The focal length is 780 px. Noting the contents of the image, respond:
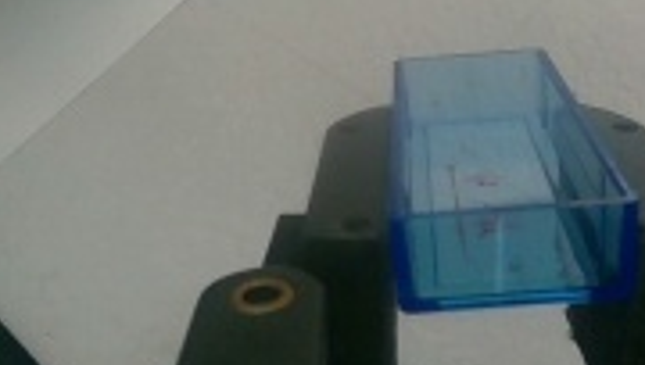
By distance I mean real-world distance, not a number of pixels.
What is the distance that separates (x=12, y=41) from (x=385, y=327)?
227mm

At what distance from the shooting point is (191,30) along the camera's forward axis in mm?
252

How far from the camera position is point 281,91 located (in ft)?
0.759

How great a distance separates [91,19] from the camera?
26.5cm

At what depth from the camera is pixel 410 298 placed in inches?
3.17

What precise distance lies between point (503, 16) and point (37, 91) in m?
0.147

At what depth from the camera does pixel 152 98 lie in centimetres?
24.1

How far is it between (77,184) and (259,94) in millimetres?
58

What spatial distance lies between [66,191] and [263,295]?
0.558 ft

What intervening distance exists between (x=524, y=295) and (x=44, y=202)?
18.3 centimetres

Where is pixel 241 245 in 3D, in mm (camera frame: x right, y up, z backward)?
(-20, -16, -209)

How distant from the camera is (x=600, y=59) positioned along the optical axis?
21.0cm

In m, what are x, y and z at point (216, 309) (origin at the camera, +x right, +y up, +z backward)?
(-0.009, -0.011, -0.073)

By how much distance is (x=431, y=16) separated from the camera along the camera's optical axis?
231mm

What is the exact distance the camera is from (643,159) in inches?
3.38

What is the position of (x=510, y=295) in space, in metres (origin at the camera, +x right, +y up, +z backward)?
(0.019, -0.011, -0.079)

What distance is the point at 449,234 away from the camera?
0.078m
